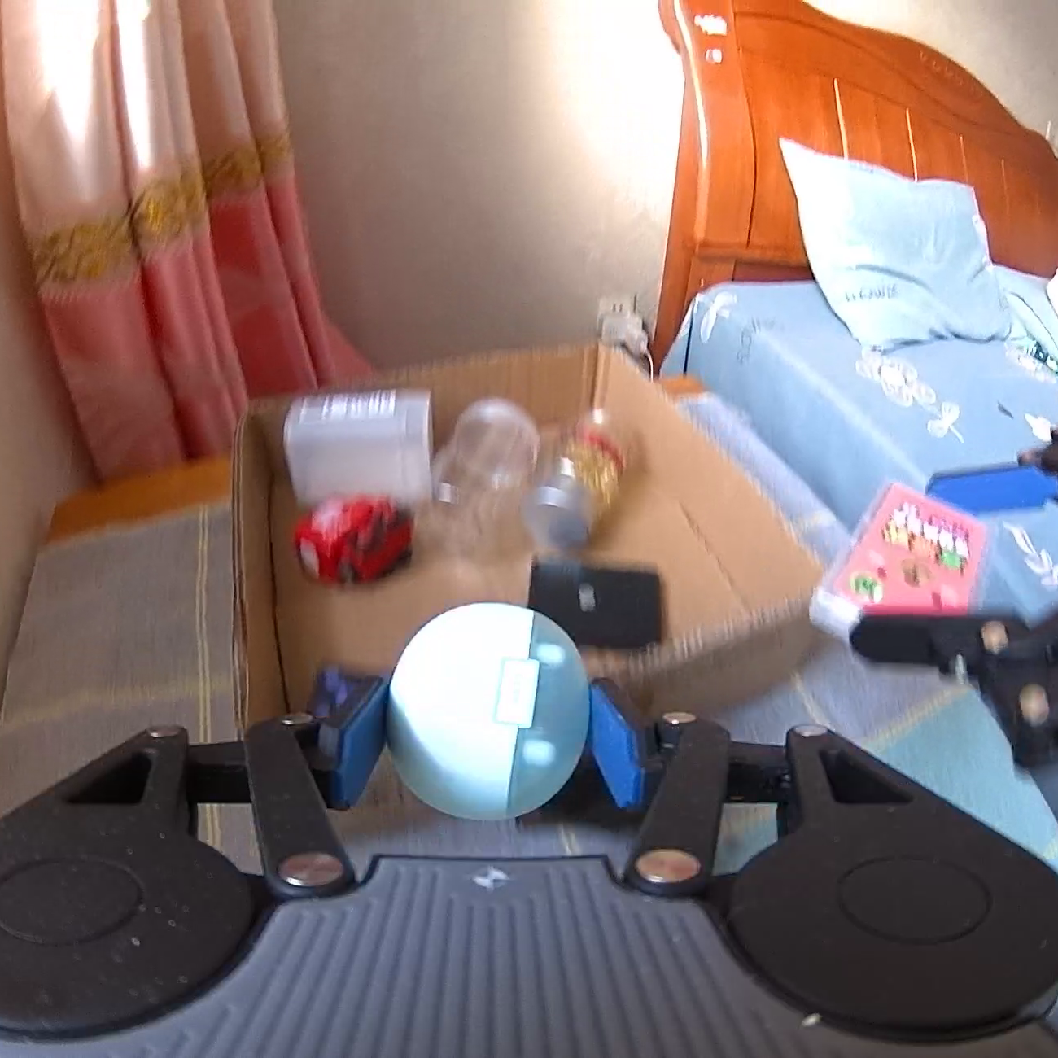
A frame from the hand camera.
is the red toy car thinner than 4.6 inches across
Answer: yep
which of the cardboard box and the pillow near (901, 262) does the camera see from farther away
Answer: The more distant is the pillow.
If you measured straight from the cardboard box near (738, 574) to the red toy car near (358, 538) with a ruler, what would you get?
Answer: approx 8.0 inches
